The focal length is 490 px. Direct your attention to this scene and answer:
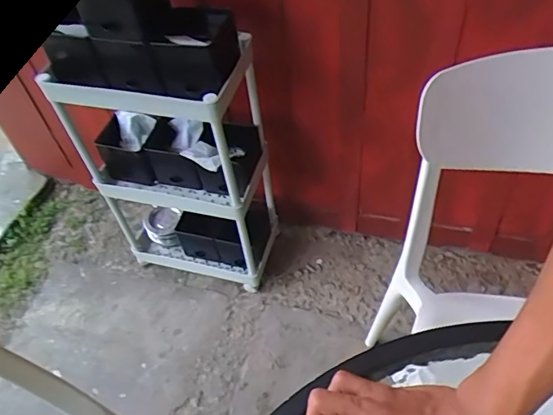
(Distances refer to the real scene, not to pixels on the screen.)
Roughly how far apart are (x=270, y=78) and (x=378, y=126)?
9.75 inches

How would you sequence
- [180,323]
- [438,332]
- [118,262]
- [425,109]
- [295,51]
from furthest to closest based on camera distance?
[118,262] > [180,323] > [295,51] > [425,109] > [438,332]

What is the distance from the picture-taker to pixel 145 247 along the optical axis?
131.9cm

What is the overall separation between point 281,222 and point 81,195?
67.4 cm

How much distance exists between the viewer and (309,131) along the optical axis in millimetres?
1237

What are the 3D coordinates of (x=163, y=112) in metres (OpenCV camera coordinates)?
(-0.197, -0.166, 0.857)

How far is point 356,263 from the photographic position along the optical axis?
4.250 ft

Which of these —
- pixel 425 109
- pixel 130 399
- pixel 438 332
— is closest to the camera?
pixel 438 332

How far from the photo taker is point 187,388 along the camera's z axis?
1.125 meters

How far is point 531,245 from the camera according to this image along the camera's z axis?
46.38 inches

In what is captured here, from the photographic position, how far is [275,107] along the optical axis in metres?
1.125

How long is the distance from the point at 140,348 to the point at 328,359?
0.455 meters

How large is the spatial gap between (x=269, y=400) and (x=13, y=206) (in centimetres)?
103.1

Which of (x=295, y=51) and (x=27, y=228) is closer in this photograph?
(x=295, y=51)

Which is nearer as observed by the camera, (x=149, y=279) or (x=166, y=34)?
(x=166, y=34)

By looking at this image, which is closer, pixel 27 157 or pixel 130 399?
pixel 130 399

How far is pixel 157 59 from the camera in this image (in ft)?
2.801

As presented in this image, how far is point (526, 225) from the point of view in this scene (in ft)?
3.730

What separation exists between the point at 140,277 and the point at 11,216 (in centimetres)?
48.2

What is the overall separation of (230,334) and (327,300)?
255mm

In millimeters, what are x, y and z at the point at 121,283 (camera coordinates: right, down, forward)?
(-423, 208, 1338)

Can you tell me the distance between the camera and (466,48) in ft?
2.786

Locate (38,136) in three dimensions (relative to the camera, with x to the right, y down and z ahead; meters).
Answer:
(-0.684, -0.206, 1.413)
